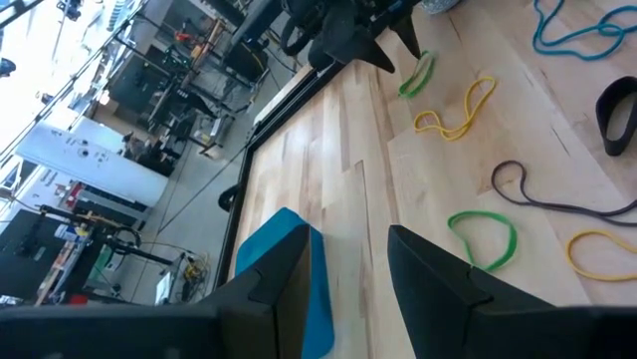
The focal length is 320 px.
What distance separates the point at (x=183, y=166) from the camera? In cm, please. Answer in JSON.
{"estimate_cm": 544.5}
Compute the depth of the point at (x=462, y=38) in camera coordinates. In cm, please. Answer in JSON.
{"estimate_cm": 42.1}
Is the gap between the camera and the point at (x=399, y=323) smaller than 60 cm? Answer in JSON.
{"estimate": true}
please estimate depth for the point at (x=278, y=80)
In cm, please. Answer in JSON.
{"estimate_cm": 388.2}
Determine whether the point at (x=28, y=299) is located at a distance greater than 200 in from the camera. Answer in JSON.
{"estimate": false}
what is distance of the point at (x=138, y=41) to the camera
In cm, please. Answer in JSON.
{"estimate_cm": 407.1}
